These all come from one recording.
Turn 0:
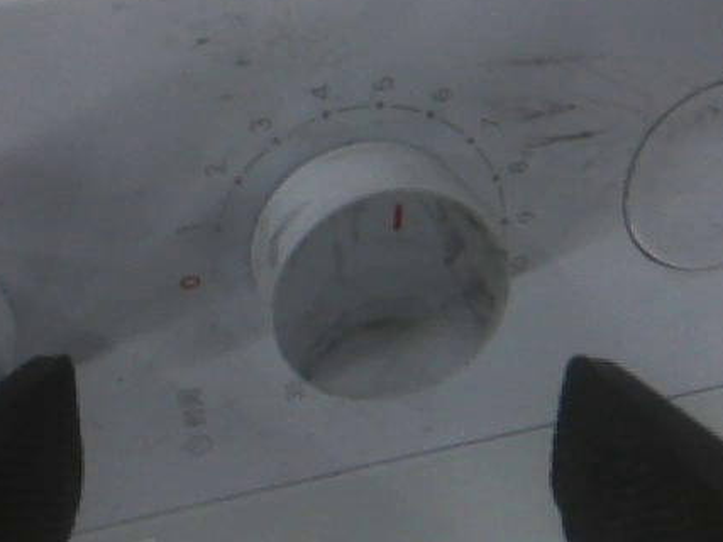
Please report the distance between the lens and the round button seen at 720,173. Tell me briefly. Approximately 14.9 cm.
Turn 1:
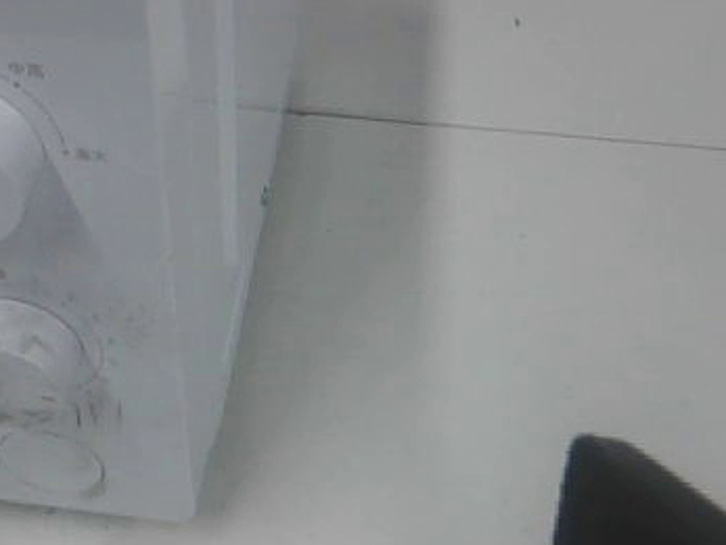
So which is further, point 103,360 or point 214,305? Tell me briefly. It would be point 214,305.
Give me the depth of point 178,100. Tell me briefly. The camera is 25.7 cm from point 178,100.
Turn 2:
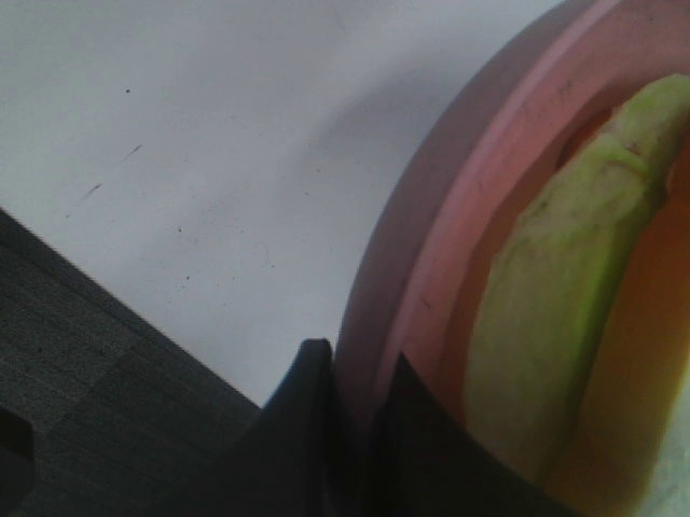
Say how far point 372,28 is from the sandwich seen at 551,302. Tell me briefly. Somewhere around 19.6 cm.
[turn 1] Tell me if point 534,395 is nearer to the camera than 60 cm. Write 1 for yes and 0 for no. 1
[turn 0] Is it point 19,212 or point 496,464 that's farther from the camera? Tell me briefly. The farther one is point 496,464.
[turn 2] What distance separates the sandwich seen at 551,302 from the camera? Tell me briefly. Roughly 12.3 cm from the viewpoint.
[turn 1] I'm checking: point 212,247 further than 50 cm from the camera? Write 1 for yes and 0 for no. 0
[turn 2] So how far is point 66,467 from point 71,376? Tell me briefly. That's roughly 22.0 cm.
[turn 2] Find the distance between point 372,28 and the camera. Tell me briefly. Roughly 27.4 cm from the viewpoint.
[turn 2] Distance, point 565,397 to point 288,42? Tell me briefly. 20.0 cm or so.
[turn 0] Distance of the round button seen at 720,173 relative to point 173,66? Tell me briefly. Roughly 9.4 cm in a straight line.
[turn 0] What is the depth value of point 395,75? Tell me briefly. I'd estimate 12.6 cm.
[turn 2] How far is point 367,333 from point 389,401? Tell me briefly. Just about 1.2 cm.
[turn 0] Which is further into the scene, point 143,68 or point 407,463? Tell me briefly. point 407,463
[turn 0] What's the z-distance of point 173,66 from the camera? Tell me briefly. Depth: 11.7 cm.
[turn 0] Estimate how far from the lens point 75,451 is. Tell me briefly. Maybe 12.3 cm.
